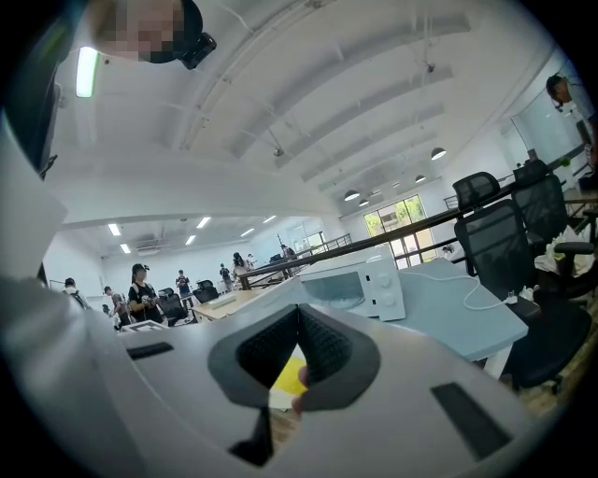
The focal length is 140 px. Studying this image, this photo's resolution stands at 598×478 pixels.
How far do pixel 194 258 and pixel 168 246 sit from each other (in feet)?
3.988

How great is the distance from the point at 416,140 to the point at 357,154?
2.479 metres

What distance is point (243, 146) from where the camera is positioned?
274.1 cm

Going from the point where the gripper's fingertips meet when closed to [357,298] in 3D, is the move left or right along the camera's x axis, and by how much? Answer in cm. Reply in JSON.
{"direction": "right", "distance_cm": 29.0}

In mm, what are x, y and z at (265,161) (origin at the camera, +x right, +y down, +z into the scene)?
(-995, -2183, 3789)

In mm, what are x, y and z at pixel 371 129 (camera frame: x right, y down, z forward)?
(2198, -3303, 3448)

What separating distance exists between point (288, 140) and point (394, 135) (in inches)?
143.72

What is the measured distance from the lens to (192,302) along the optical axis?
458.2cm

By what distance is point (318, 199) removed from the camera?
19.677 feet

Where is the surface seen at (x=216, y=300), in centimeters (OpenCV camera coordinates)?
(-122.3, 93.4, 178.9)

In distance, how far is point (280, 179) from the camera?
4358 mm

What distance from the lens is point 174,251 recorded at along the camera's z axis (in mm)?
4656

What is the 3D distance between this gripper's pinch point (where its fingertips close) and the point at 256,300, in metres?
0.419

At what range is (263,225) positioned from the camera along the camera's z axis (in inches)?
228.10

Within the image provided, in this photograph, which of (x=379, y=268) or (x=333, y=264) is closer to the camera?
(x=379, y=268)

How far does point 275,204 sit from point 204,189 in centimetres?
188.0

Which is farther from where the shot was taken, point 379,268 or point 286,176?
point 286,176

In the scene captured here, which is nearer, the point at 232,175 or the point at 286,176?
the point at 232,175

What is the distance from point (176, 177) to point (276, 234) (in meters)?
4.109

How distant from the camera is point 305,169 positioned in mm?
4914

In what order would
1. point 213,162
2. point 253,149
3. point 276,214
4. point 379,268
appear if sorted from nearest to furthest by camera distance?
point 379,268, point 213,162, point 253,149, point 276,214

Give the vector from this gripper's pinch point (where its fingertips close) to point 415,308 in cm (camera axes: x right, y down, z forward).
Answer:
(46.0, 23.1, 32.0)

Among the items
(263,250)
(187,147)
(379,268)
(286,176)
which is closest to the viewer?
(379,268)

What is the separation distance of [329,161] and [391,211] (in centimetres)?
358.2

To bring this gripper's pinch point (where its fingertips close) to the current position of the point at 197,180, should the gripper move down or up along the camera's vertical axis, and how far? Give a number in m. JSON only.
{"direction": "up", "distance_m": 1.107}

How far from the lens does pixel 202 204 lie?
2.208m

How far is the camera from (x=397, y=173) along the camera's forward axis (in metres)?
5.353
